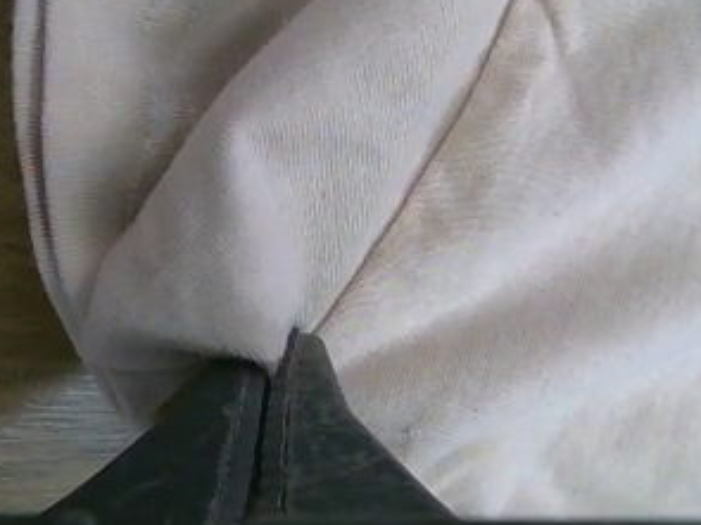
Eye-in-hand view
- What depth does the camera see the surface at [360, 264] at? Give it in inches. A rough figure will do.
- Close to 6 inches.
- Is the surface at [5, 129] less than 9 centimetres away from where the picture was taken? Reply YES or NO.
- NO
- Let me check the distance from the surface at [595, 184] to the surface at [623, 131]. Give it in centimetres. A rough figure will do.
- About 1 centimetre.
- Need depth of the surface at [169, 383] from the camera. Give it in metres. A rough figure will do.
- About 0.13 metres.
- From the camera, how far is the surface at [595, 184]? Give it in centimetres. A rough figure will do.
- Close to 17 centimetres.
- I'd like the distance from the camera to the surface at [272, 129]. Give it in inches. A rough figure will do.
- About 5 inches.
